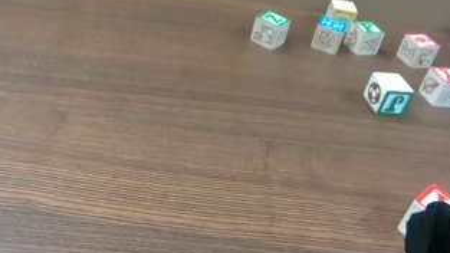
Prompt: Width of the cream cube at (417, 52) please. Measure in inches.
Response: 1.5 inches

